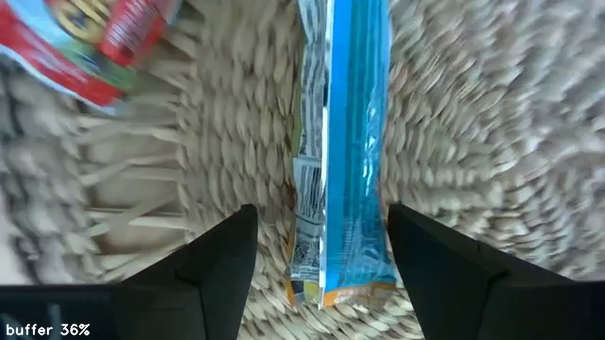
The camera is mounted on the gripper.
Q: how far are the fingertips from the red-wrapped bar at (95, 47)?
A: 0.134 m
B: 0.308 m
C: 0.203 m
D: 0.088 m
D

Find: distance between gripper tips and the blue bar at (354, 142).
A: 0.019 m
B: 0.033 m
B

